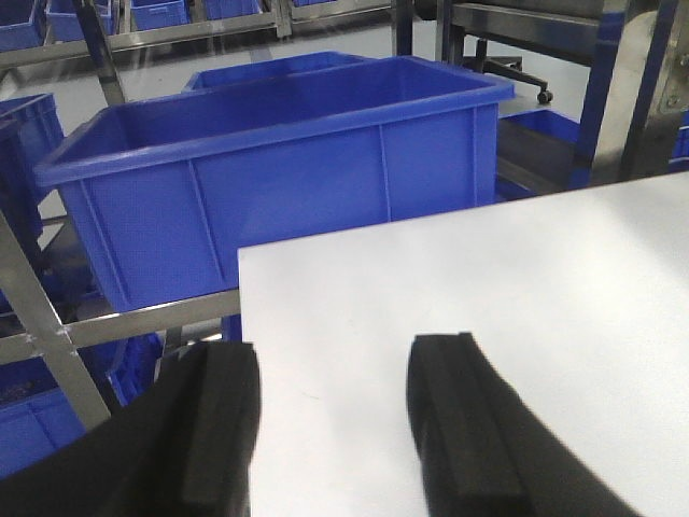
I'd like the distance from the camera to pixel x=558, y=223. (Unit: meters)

Roughly 0.534 meters from the viewpoint.

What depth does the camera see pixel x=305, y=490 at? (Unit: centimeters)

Maybe 34.1 centimeters.

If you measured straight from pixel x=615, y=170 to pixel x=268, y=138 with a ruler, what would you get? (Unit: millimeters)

399 millimeters or so.

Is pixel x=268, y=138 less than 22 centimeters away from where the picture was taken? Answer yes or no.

No.

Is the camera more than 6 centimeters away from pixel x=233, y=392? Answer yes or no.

Yes.

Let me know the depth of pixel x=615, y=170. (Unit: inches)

Looks like 24.0 inches.

